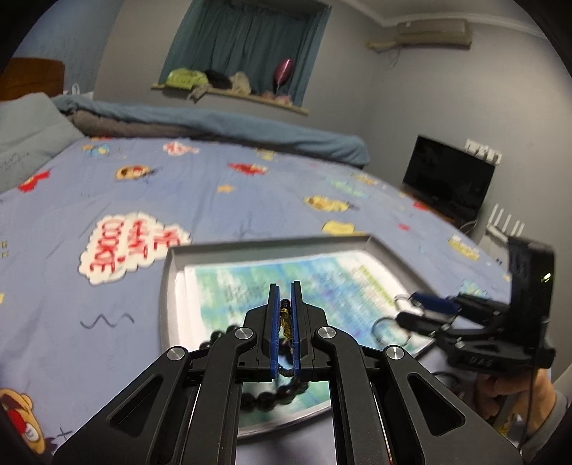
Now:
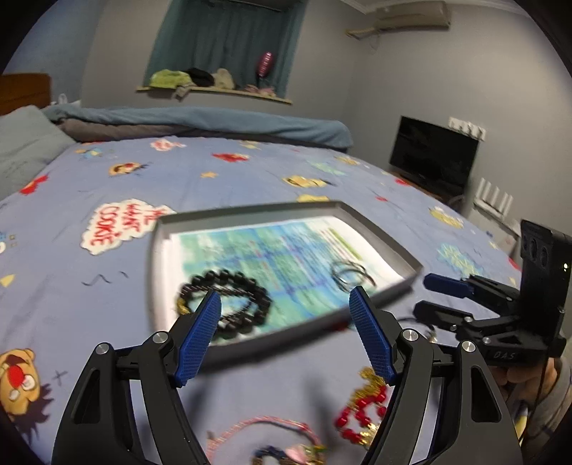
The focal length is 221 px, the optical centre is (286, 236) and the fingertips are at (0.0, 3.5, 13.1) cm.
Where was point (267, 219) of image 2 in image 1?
[295, 253]
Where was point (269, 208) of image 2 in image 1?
[298, 242]
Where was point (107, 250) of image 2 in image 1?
[108, 280]
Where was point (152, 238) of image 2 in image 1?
[164, 273]
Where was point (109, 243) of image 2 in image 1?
[111, 270]
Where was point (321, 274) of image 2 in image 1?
[355, 323]
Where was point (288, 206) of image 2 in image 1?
[318, 240]
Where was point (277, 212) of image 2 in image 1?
[307, 246]
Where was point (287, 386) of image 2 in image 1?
[324, 456]
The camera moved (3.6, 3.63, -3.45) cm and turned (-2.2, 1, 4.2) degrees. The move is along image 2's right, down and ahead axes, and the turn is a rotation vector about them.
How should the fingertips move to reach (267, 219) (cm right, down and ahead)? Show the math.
In image 1: (295, 253)
Lens distortion: small
Corrected for the turn = (295, 253) rotated by (2.2, -1, -4.2) degrees = (292, 244)
Parallax in x = 292 - 267 = 25 px
Pixels from centre = 292 - 286 = 6 px
Depth = (focal length · move right - pixels from centre · move ahead) / parallax = (221 · 3.6 - 6 · (-3.45)) / 25 = (795.6 - (-20.7)) / 25 = 816.3 / 25 = 32.7 cm
Right of the camera = (x - centre x) · depth / focal length = (267 - 286) · 32.7 / 221 = -2.8 cm
Down from the camera = (y - centre y) · depth / focal length = (219 - 236) · 32.7 / 221 = -2.5 cm
From the fingertips = (right, down, depth) - fingertips = (-2.8, -2.5, 32.7) - (0.0, 3.5, 13.1) = (-2.8, -6.0, 19.6) cm
Between the fingers? no
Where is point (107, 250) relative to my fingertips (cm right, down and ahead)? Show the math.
In image 1: (108, 280)
Lens distortion: too large to triangulate
Depth ≈ 20.7 cm
Right of the camera ≈ -22.3 cm
Down from the camera ≈ 1.7 cm
From the fingertips = (right, down, depth) - fingertips = (-22.3, 1.7, 20.7) - (0.0, 3.5, 13.1) = (-22.3, -1.8, 7.6) cm
Between the fingers? no
